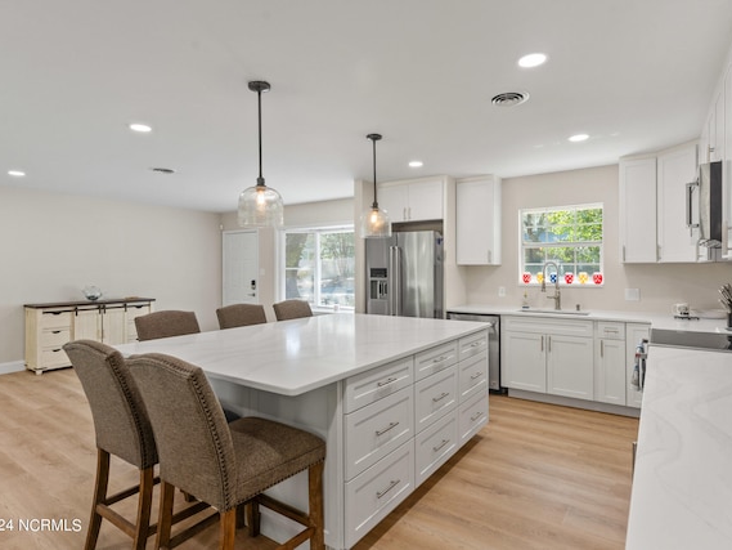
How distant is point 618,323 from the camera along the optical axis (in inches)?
143

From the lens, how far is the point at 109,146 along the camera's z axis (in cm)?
358

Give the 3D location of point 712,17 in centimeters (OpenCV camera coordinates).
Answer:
(145, -107, 169)

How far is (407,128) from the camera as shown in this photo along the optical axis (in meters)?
3.09

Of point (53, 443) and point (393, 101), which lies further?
point (53, 443)

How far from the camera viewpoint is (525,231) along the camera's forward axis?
4.68 meters

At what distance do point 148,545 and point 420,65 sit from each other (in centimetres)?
271

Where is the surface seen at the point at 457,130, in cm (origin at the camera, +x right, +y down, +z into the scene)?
(69, -109, 313)

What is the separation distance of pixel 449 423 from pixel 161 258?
5808 mm

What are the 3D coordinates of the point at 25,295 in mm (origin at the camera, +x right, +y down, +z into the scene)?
(-4368, 265, 5470)

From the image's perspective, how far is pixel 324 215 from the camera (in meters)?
6.38

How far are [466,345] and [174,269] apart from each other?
5.69m

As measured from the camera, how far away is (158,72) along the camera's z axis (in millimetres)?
2257

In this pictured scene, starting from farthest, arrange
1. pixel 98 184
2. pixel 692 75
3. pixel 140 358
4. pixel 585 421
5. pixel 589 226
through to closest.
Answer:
1. pixel 98 184
2. pixel 589 226
3. pixel 585 421
4. pixel 692 75
5. pixel 140 358

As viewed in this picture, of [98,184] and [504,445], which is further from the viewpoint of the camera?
[98,184]

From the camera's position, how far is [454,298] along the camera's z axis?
4710mm

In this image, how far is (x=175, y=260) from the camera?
704cm

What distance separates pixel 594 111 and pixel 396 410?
2317 millimetres

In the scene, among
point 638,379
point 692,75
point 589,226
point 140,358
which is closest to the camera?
point 140,358

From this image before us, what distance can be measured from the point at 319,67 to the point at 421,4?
0.70 m

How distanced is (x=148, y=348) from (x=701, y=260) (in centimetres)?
378

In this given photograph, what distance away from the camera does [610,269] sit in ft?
13.7

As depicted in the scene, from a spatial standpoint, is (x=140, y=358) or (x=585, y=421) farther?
(x=585, y=421)
